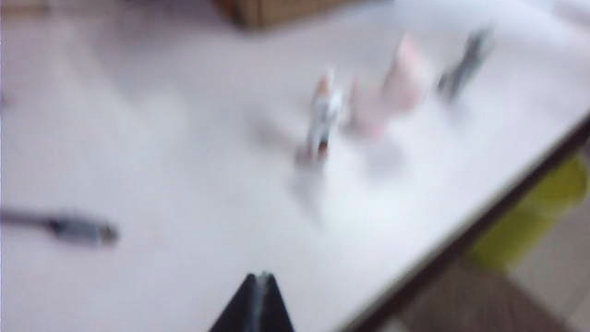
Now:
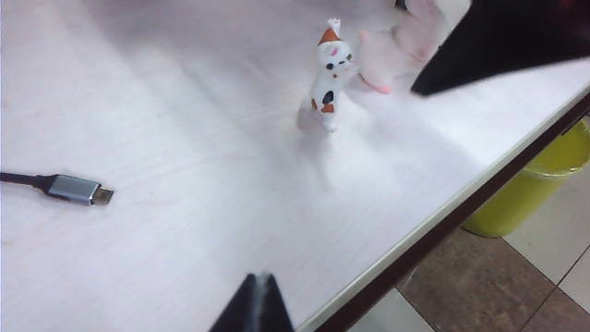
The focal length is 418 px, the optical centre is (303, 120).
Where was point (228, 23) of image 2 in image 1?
[230, 71]
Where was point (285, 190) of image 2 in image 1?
[284, 230]
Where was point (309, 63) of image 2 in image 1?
[306, 108]
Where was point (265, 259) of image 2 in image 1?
hidden
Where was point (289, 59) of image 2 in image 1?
[287, 104]
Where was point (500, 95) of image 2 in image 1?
[485, 136]
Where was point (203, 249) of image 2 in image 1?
[207, 287]
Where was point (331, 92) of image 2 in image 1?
[325, 136]
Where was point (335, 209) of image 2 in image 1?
[331, 247]
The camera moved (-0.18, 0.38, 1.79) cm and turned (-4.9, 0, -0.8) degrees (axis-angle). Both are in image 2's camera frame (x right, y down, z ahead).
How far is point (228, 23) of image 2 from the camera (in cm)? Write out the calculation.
Match in image 1: (230, 71)
Lens distortion: small
Corrected for the turn = (230, 71) rotated by (4.9, 0, 0.8) degrees = (230, 33)
Disparity in y = 33 - 23 = 10 px
Pixels from centre = 33 - 120 = -87 px
Depth = (focal length * move down - pixels from centre * move ahead) / disparity = (418 * 0.38 - (-87) * 1.79) / 10 = (158.84 - (-155.73)) / 10 = 314.57 / 10 = 31.5 cm
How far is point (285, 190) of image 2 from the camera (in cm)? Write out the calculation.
Match in image 1: (284, 230)
Lens distortion: small
Corrected for the turn = (284, 230) rotated by (4.9, 0, 0.8) degrees = (283, 192)
Disparity in x = 283 - 285 = -2 px, too small to triangulate
Estimated depth: about 21.4 cm
